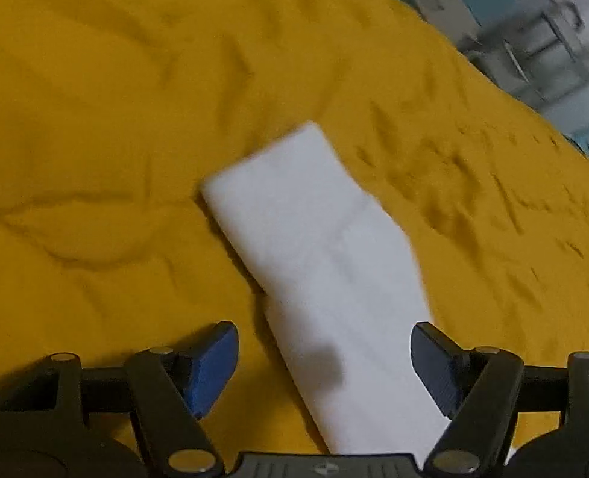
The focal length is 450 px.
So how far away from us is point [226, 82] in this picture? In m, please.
0.236 meters.

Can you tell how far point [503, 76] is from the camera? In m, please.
1.516 meters.

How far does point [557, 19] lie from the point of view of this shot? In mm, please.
1341 millimeters.

